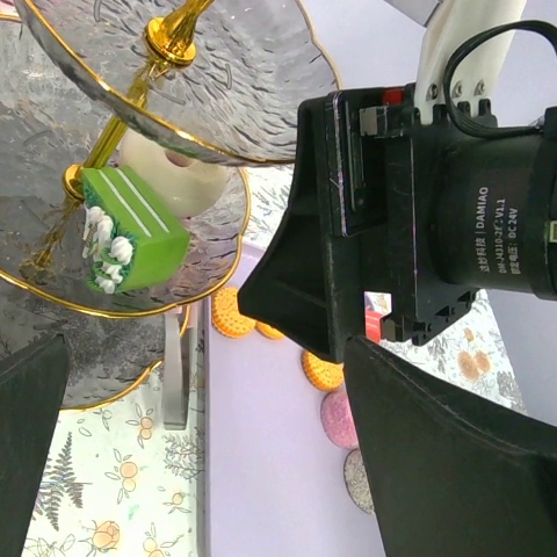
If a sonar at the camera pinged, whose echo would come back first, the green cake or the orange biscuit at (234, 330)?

the green cake

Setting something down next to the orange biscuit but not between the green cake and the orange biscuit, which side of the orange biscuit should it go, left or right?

right

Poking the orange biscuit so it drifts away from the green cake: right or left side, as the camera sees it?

left

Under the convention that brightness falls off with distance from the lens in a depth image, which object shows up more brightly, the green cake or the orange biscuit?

the green cake

